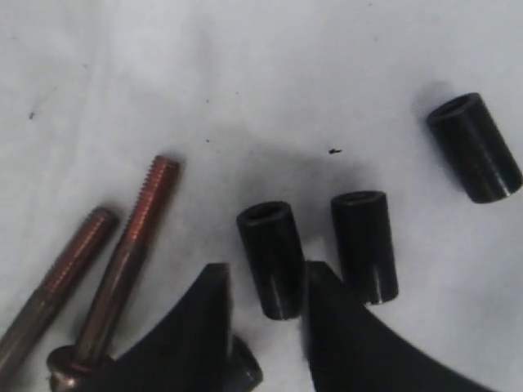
Q: How much does the black sleeve measure along its longest side?
A: Around 38 mm.
Q: I'd like the distance from the camera to the white cloth.
A: Around 137 mm.
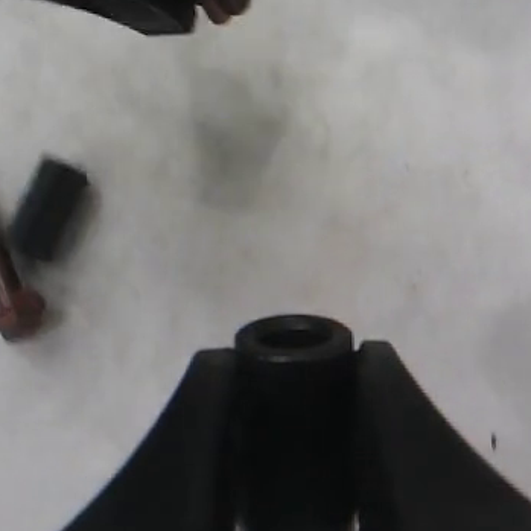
Q: How much does the loose sleeve located at (x=50, y=207) measure along its longest side?
A: Around 34 mm.
Q: I'd like the distance from the camera to the loose sleeve located at (x=50, y=207).
A: Around 232 mm.
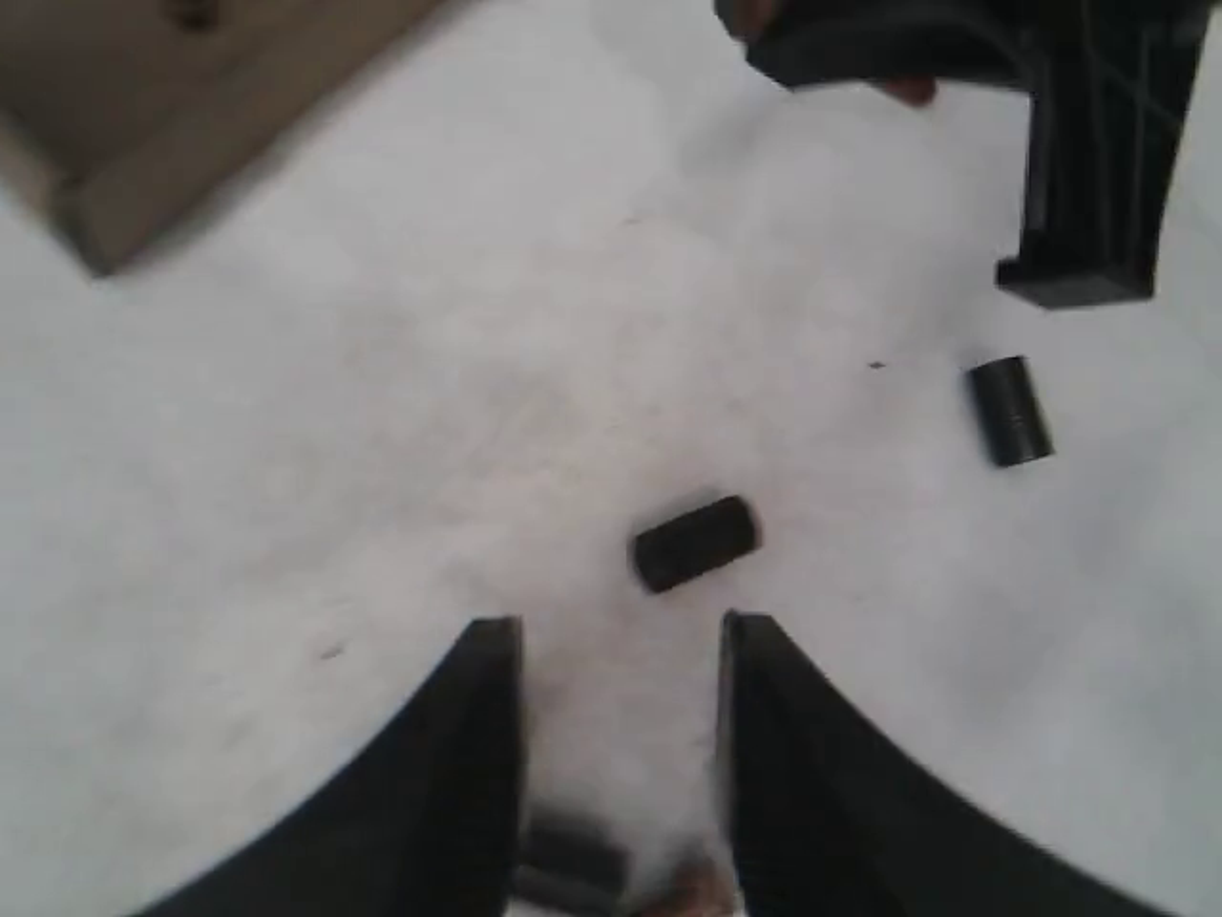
Q: How much does the short black sleeve measure along its longest side?
A: Around 39 mm.
Q: I'd like the distance from the camera to the short black sleeve.
A: Around 270 mm.
